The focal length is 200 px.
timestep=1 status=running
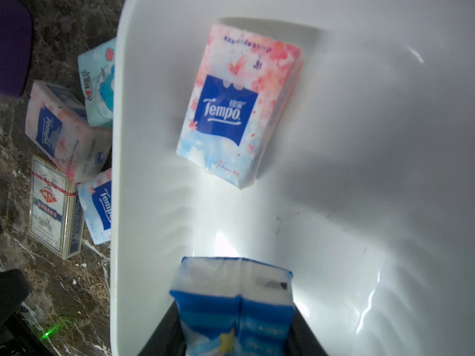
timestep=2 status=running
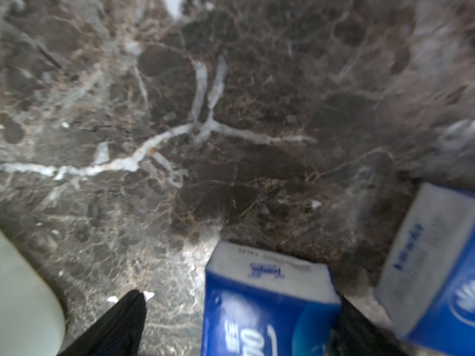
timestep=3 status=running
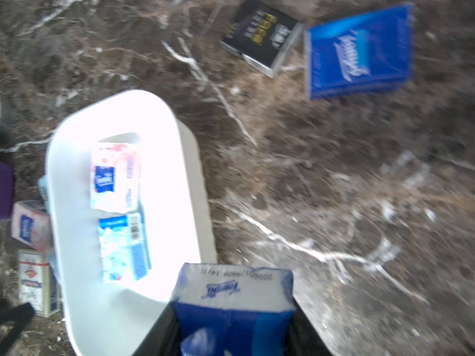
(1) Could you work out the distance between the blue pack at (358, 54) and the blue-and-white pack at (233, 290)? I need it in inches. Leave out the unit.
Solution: 7.6
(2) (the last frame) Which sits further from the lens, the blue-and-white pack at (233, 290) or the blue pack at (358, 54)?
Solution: blue pack
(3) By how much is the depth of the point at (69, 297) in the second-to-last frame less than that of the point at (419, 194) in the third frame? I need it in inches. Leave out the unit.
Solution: 1.8
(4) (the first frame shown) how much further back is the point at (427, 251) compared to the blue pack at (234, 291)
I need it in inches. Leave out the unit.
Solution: 2.1
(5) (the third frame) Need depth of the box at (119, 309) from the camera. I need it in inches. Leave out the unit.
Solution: 9.4
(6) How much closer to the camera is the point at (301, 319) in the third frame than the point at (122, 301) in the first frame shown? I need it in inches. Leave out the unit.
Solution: 1.7
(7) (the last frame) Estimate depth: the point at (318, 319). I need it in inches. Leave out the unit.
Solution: 7.8
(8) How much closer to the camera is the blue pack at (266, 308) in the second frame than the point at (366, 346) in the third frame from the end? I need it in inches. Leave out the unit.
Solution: 2.1
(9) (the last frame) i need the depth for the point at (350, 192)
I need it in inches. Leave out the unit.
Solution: 7.7
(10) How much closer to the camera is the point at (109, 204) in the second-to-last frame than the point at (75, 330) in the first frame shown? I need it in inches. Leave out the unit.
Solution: 5.0
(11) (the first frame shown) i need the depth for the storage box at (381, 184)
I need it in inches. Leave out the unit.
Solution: 4.8
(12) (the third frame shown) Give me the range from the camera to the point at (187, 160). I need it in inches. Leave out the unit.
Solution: 7.4
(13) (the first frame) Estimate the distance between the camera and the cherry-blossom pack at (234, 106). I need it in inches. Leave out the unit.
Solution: 4.3
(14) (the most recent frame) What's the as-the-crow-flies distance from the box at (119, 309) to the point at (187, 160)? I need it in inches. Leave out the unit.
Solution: 7.9
